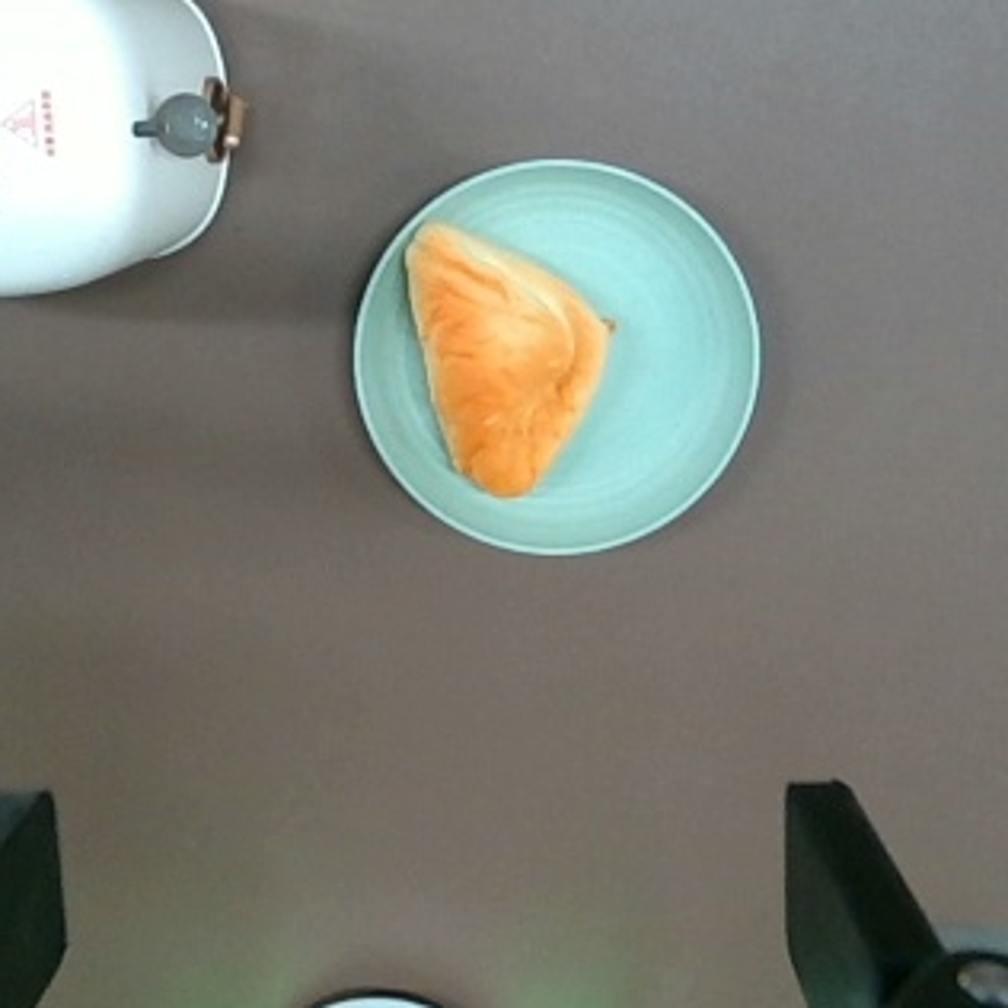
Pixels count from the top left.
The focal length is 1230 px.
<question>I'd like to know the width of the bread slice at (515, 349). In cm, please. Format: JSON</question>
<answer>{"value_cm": 10.0}</answer>
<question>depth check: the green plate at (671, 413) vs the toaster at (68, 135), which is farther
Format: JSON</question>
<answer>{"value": "green plate"}</answer>
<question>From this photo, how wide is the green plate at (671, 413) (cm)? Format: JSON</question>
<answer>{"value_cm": 19.8}</answer>
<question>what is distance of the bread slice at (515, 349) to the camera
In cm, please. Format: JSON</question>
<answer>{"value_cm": 57.4}</answer>
